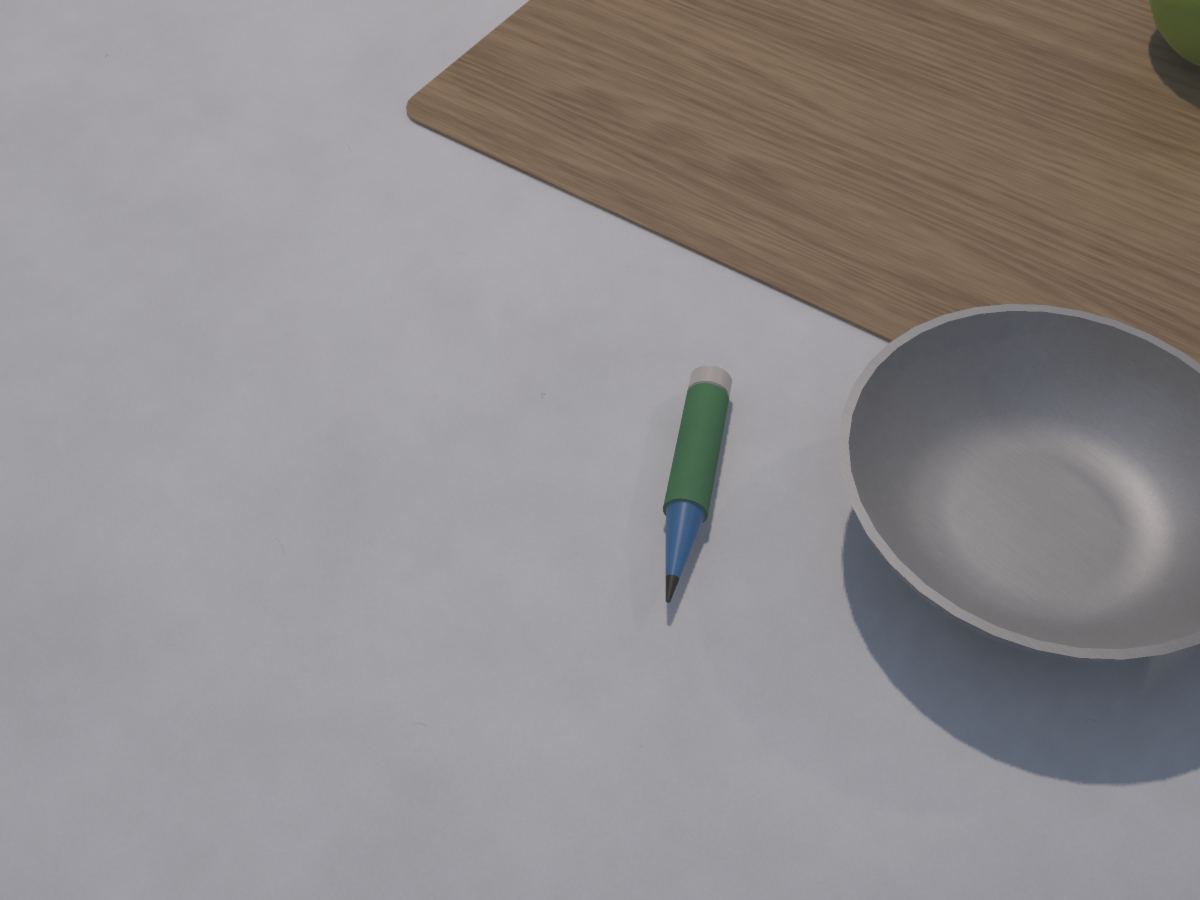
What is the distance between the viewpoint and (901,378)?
1.359ft

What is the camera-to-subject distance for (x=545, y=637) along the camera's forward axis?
15.21 inches

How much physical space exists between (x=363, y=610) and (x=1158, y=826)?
0.748 ft

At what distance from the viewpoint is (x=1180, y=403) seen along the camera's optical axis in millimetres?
409

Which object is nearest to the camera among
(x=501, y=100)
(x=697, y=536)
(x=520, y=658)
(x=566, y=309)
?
(x=520, y=658)

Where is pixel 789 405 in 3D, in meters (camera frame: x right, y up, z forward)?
(0.063, 0.015, 0.440)

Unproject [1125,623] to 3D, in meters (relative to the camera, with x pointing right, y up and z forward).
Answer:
(0.149, -0.049, 0.376)

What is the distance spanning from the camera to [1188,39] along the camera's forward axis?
20.56 inches

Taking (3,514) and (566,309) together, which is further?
(566,309)

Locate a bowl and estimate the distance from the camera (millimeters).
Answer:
(1035, 478), 414 millimeters

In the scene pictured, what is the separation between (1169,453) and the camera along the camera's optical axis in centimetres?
40.9

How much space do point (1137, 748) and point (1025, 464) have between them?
0.095 meters

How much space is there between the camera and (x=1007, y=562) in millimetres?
395

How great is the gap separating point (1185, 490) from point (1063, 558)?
0.044 m

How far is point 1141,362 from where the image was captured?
414 mm

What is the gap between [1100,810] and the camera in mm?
354

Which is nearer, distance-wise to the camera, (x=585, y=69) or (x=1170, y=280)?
(x=1170, y=280)

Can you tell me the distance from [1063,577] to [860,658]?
6.7 cm
